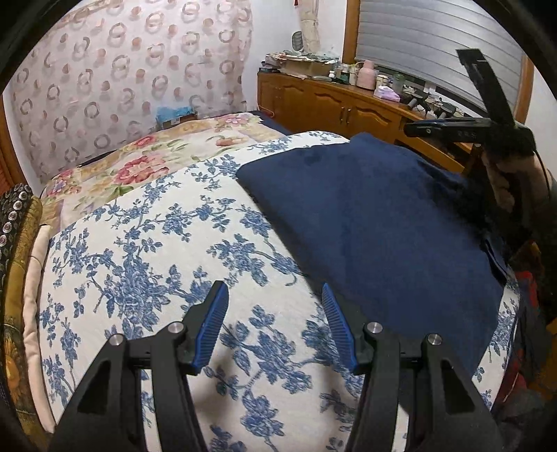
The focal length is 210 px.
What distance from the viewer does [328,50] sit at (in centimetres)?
132.7

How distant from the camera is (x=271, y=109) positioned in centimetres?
181.1

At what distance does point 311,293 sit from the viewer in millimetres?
163

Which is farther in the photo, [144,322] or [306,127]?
[306,127]

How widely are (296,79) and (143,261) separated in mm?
1731

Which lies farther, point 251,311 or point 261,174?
point 261,174

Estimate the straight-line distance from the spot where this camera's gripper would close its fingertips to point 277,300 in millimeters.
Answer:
33

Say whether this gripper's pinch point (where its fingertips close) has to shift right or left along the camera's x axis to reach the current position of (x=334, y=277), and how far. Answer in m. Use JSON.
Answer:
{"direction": "right", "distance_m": 0.043}

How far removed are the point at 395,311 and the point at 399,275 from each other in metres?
0.03

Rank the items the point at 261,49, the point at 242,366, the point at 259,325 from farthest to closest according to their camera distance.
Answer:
the point at 261,49, the point at 259,325, the point at 242,366

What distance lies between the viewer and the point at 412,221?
182 mm

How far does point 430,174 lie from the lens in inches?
8.28

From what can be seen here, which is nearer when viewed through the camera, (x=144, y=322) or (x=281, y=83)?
(x=144, y=322)

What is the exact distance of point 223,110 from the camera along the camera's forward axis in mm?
1721

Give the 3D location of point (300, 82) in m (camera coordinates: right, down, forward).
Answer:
(0.184, -1.151, 1.354)

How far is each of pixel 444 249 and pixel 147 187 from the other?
13.95 inches

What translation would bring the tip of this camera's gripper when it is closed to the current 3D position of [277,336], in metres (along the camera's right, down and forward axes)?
(0.001, 0.039, 0.009)

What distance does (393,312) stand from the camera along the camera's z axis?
5.11 inches

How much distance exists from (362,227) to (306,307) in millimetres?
84

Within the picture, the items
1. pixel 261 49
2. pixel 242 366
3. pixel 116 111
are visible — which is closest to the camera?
pixel 242 366

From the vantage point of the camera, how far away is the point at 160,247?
0.18 metres

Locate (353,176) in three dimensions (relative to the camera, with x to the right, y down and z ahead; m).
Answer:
(0.086, -0.063, 0.227)

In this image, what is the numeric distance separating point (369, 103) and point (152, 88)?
163.6cm

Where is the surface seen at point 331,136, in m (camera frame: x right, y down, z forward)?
(0.104, -0.182, 0.372)

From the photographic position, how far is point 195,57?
1.26 m

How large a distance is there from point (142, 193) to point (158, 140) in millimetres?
997

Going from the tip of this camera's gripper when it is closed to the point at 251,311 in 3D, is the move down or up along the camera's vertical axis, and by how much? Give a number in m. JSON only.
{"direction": "down", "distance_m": 0.024}
